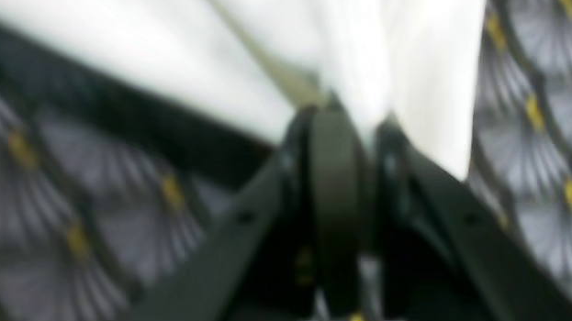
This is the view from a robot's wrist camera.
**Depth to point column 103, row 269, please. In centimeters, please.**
About 14 centimeters.

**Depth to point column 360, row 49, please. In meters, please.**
The depth is 0.11 meters.

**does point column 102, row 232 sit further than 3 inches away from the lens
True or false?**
true

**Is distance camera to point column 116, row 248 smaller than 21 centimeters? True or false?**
true

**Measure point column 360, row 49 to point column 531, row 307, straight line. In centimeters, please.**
Estimated: 7 centimeters.

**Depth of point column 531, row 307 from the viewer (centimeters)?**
Depth: 6 centimeters.

